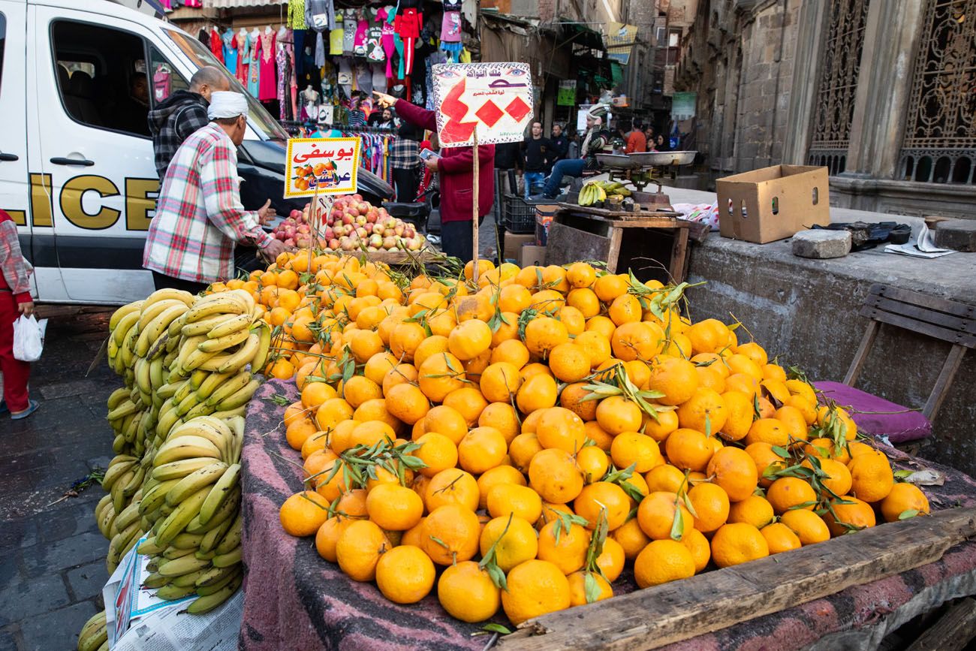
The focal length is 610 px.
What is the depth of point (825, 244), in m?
4.113
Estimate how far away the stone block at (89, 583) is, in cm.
295.7
